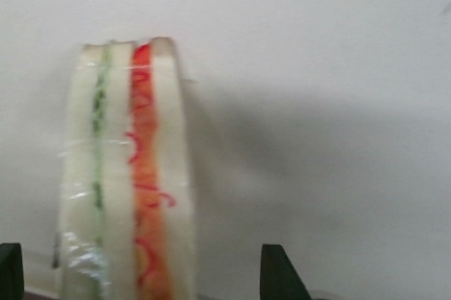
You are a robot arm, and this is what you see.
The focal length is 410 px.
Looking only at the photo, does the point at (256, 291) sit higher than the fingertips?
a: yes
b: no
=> b
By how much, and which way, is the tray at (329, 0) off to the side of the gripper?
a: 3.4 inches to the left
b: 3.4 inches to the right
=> b
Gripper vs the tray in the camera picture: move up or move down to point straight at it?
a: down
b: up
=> b
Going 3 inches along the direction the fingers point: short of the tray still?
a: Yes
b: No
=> b
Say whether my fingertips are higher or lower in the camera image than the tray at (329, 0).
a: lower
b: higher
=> a
